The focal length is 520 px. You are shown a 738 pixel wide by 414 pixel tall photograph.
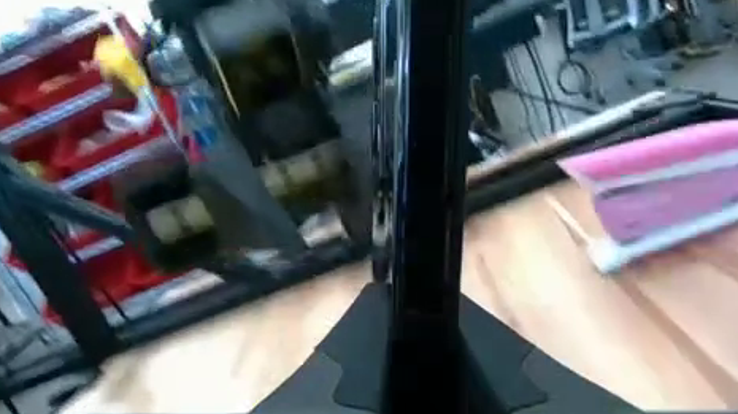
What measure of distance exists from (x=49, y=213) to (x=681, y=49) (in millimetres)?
4335

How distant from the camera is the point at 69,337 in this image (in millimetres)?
628

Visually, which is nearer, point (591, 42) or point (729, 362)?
point (729, 362)

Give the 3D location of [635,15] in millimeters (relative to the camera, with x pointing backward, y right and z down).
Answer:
(-3742, 1931, -1389)

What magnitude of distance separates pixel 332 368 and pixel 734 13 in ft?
15.425

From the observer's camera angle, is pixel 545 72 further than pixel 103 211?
Yes

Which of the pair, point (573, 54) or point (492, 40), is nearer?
point (492, 40)

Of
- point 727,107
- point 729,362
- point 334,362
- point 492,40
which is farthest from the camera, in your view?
point 492,40

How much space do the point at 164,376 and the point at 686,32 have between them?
172.01 inches

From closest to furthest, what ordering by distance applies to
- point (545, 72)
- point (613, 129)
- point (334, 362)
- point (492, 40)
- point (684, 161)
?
point (334, 362), point (684, 161), point (613, 129), point (492, 40), point (545, 72)

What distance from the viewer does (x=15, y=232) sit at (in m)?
0.557

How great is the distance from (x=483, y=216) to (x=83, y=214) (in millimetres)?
433

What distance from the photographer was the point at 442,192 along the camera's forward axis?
0.239ft

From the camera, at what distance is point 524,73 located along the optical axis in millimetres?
3706

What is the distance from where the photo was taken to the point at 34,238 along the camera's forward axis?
0.564 metres

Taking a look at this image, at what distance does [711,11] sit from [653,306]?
172.05 inches

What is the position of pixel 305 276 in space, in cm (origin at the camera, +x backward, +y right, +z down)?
(-58.8, -7.3, 8.1)

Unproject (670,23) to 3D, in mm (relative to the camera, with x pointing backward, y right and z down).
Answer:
(-3750, 2190, -1336)

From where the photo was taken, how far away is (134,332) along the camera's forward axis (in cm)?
61.0

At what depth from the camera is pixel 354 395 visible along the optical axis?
2.34 inches

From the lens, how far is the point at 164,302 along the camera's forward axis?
65.3 cm

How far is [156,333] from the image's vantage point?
60.8 cm

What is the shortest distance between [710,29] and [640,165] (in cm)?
430.6
